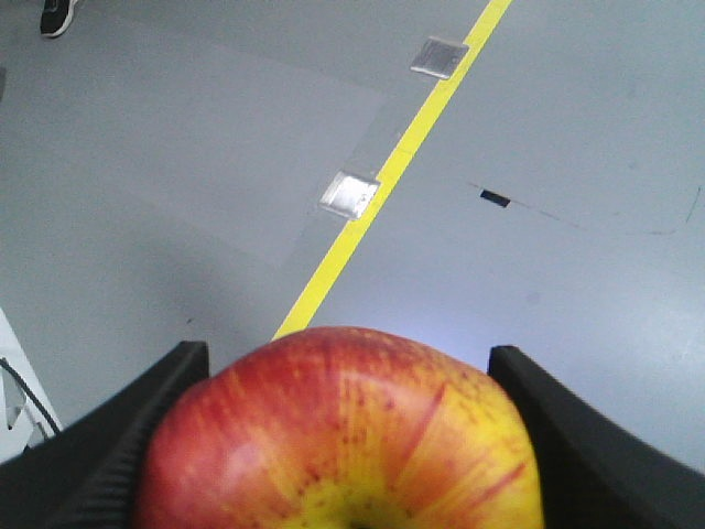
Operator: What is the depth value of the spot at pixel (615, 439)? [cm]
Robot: 8.7
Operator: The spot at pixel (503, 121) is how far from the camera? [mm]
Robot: 1299
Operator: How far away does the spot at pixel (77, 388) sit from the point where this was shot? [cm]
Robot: 126.7
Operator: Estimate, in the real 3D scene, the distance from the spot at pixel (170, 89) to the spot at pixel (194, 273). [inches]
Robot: 26.5
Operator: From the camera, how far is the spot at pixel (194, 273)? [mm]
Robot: 1328
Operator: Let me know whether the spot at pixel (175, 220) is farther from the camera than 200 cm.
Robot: no
